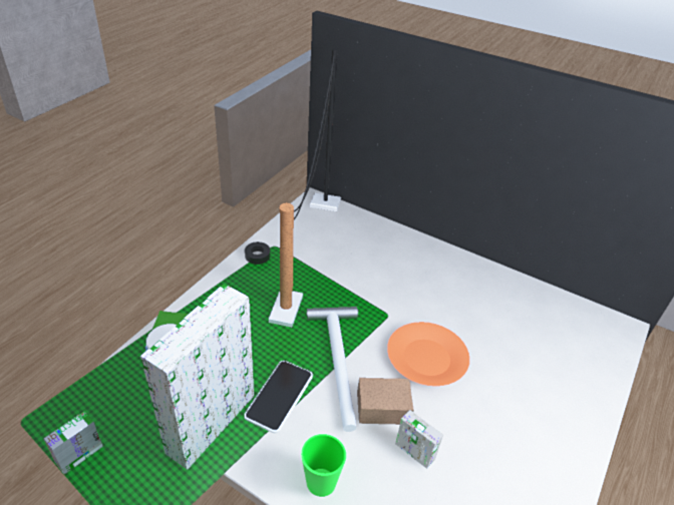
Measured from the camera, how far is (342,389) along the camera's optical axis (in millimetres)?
1127

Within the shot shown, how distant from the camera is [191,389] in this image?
904 millimetres

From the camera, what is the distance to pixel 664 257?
1.245 metres

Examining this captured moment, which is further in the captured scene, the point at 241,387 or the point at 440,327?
the point at 440,327

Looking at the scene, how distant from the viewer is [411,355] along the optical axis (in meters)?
1.229

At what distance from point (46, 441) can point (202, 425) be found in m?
0.255

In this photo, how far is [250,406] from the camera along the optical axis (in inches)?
43.40

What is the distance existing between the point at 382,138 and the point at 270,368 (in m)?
0.632

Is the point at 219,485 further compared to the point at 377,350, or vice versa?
the point at 219,485

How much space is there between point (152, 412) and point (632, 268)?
103.9 cm

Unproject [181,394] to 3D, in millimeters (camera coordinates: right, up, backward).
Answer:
(-240, -218, -883)

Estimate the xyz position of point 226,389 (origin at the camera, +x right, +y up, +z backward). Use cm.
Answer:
(-19.4, -24.0, -101.2)

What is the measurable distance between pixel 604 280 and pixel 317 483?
808 mm

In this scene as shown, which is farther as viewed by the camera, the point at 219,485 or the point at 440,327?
the point at 219,485

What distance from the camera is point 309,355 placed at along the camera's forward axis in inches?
47.84

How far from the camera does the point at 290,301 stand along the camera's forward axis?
1275 mm

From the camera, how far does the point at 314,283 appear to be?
4.523 feet
